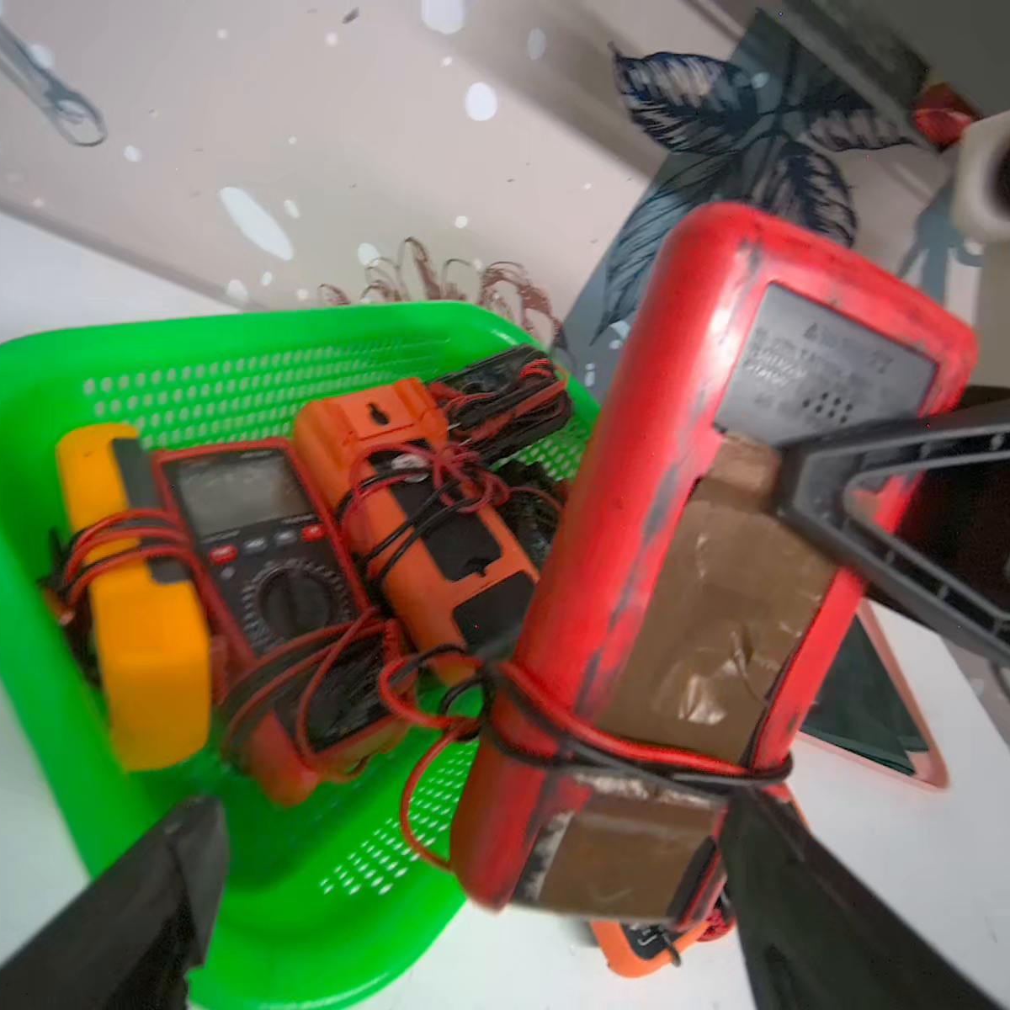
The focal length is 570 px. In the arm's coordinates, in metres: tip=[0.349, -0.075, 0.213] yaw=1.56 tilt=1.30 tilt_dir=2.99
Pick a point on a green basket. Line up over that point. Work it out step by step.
Green basket: pixel (337, 910)
Going straight down, the gripper lands at: (299, 937)
Gap right in the picture ≈ 0.017 m
Gap up in the picture ≈ 0.012 m
Picture right, in the arm's axes = (cos(yaw), sin(yaw)) = (cos(1.56), sin(1.56)) = (0.011, 1.000)
Picture up, in the arm's axes = (-sin(yaw), cos(yaw)) = (-1.000, 0.011)
Move = gap right × picture right + gap up × picture up = 0.017 × (0.011, 1.000) + 0.012 × (-1.000, 0.011) = (-0.012, 0.017) m
New position = tip + move = (0.349, -0.075) + (-0.012, 0.017) = (0.337, -0.058) m
Distance to move = √((-0.012)² + 0.017²) = 0.021 m
Already lined up (within 0.02 m)? 0.021 ≥ 0.02, so no
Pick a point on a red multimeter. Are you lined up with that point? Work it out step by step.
Red multimeter: pixel (780, 345)
Going straight down, the gripper lands at: (299, 937)
Gap right in the picture ≈ 0.046 m
Gap up in the picture ≈ 0.083 m
Picture right, in the arm's axes = (cos(yaw), sin(yaw)) = (cos(1.56), sin(1.56)) = (0.011, 1.000)
Picture up, in the arm's axes = (-sin(yaw), cos(yaw)) = (-1.000, 0.011)
Move = gap right × picture right + gap up × picture up = 0.046 × (0.011, 1.000) + 0.083 × (-1.000, 0.011) = (-0.082, 0.047) m
New position = tip + move = (0.349, -0.075) + (-0.082, 0.047) = (0.267, -0.028) m
Distance to move = √((-0.082)² + 0.047²) = 0.095 m
Lined up (within 0.02 m)? 0.095 ≥ 0.02, so no
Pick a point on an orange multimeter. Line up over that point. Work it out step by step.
Orange multimeter: pixel (449, 566)
Going straight down, the gripper lands at: (299, 937)
Gap right in the picture ≈ 0.045 m
Gap up in the picture ≈ 0.148 m
Picture right, in the arm's axes = (cos(yaw), sin(yaw)) = (cos(1.56), sin(1.56)) = (0.011, 1.000)
Picture up, in the arm's axes = (-sin(yaw), cos(yaw)) = (-1.000, 0.011)
Move = gap right × picture right + gap up × picture up = 0.045 × (0.011, 1.000) + 0.148 × (-1.000, 0.011) = (-0.148, 0.047) m
New position = tip + move = (0.349, -0.075) + (-0.148, 0.047) = (0.201, -0.028) m
Distance to move = √((-0.148)² + 0.047²) = 0.155 m
Already lined up (within 0.02 m)? 0.155 ≥ 0.02, so no
